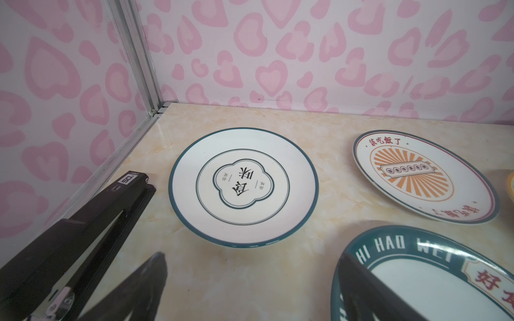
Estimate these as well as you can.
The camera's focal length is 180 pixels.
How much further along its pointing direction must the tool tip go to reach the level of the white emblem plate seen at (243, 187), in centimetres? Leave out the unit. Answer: 14.8
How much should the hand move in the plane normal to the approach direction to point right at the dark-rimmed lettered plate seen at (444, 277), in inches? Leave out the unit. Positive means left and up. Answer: [-7.6, -3.5]
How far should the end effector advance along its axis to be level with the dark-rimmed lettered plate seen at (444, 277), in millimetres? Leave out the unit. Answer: 46
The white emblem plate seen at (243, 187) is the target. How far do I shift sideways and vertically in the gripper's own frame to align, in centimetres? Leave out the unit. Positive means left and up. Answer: [0.8, -5.8]
